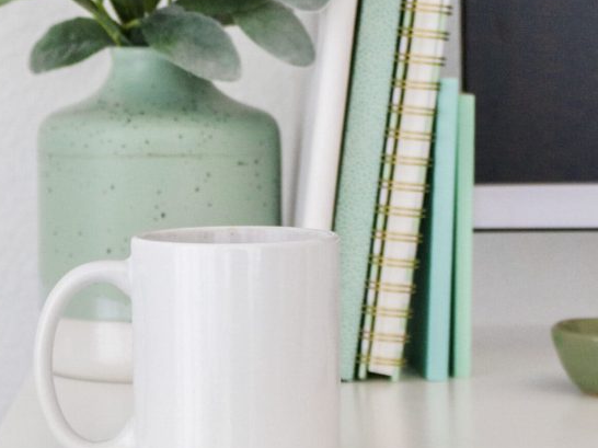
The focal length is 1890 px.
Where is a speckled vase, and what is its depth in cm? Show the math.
Position in the image: (144, 186)
Opposite edges: (55, 367), (206, 81)
Size in pixels = √((206 - 55)² + (367 - 81)²) = 323 px
True size ≈ 15.5 cm
Depth = focal length · true size / size in pixels = 1890 · 15.5 / 323 = 90.7 cm
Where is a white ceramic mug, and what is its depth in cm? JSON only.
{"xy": [219, 360], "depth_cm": 71.7}
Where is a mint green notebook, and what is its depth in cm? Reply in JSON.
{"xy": [367, 140], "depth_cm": 90.7}
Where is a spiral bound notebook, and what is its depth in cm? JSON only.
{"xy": [404, 169], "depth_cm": 90.8}
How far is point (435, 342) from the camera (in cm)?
91.5
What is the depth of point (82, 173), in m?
0.909
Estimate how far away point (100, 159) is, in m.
0.903
